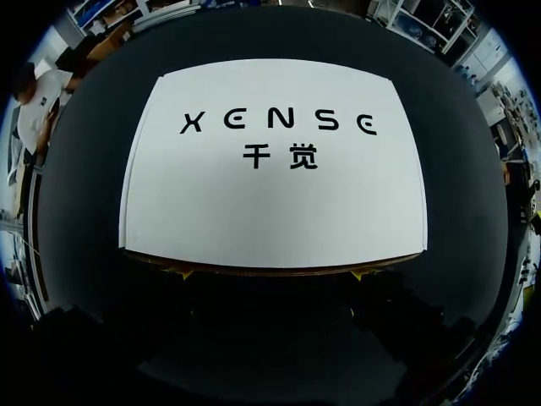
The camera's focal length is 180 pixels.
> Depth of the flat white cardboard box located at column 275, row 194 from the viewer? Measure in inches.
That's 3.1in.
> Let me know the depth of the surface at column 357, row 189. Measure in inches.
It's 3.1in away.
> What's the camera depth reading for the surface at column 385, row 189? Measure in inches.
Somewhere near 3.1in.
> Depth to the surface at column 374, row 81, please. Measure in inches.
It's 3.7in away.
